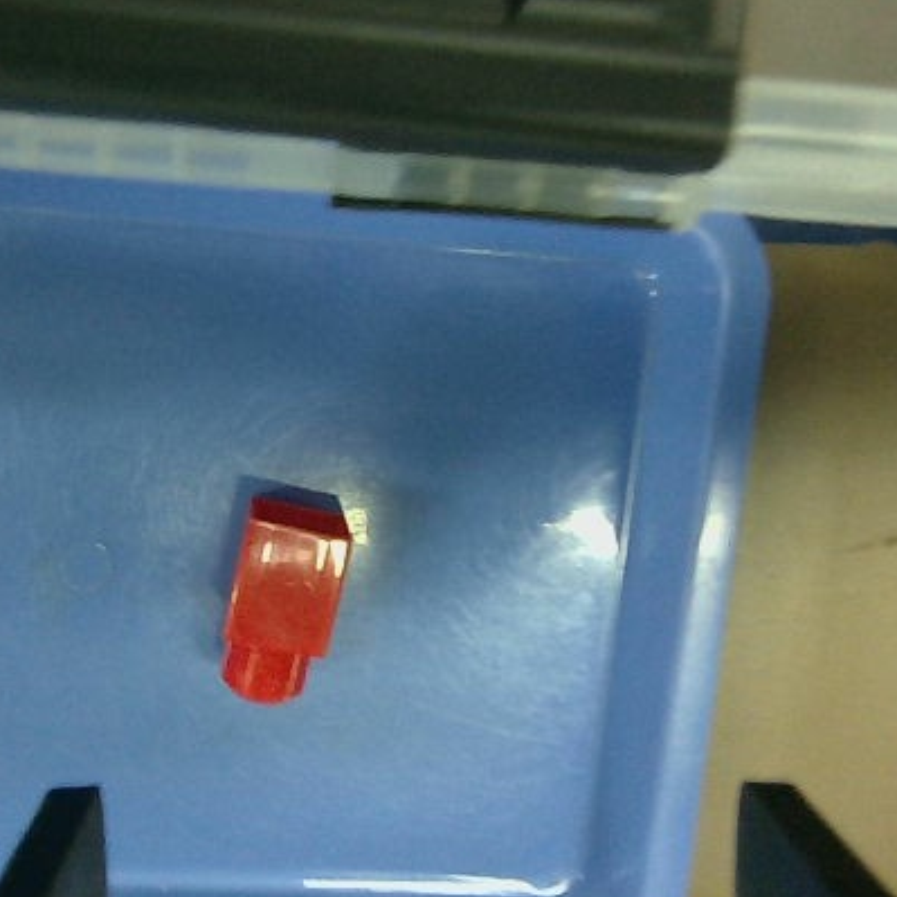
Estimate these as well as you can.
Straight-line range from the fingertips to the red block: 164mm.
